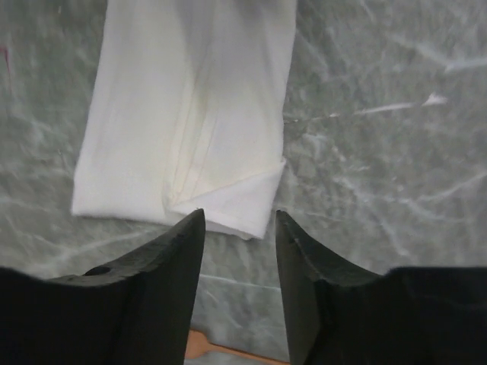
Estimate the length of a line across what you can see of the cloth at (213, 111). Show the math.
True size ≈ 16.8 cm
Edges: (93, 95), (282, 121)
Size in the image = √((282 − 93)² + (121 − 95)²) = 191 px
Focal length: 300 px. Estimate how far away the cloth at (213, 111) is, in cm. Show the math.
Distance = focal length × true size / size in the image = 300 × 16.8 / 191 = 26.4 cm
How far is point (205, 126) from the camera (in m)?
0.27
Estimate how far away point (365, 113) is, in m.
0.28
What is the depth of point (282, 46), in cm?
27.6
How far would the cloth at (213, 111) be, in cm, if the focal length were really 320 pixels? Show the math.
Distance = focal length × true size / size in the image = 320 × 16.8 / 191 = 28.1 cm
